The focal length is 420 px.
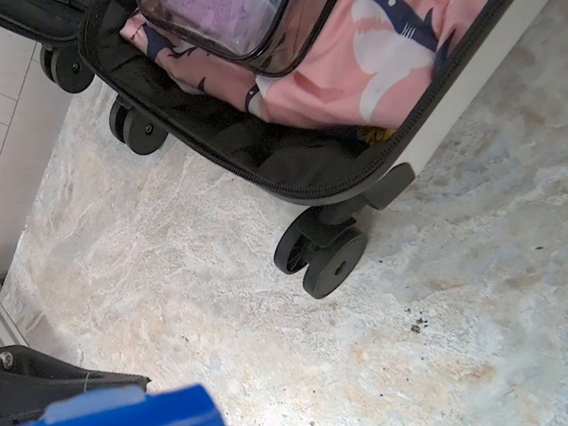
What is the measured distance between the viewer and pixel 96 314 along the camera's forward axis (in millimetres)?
498

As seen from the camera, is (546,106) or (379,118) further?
(546,106)

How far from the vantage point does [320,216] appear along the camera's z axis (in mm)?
339

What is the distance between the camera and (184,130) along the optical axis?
32.6cm

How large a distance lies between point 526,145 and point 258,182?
176 mm

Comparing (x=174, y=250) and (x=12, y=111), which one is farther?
(x=12, y=111)

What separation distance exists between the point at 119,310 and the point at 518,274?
37.5 centimetres

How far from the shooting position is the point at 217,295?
16.87 inches

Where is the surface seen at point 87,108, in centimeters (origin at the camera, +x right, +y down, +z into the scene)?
(-27.3, -14.1, 56.8)

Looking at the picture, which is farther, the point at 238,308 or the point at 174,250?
the point at 174,250

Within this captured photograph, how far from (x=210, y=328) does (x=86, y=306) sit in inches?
7.96

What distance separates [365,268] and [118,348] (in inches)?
11.51

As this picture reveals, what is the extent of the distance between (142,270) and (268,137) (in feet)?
0.716

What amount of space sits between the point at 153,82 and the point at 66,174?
255 millimetres

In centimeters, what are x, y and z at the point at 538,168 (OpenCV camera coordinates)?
(15.2, -2.2, 34.8)

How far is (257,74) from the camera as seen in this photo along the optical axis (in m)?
0.373

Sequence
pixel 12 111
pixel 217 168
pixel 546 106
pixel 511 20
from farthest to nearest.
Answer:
pixel 12 111, pixel 217 168, pixel 546 106, pixel 511 20

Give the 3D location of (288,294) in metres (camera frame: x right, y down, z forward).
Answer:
(0.002, 0.070, 0.398)

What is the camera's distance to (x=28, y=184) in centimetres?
64.2

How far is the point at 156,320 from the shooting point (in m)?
0.456

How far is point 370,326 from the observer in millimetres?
367

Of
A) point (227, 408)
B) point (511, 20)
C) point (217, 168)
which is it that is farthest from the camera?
point (217, 168)

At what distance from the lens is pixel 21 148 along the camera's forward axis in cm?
61.4
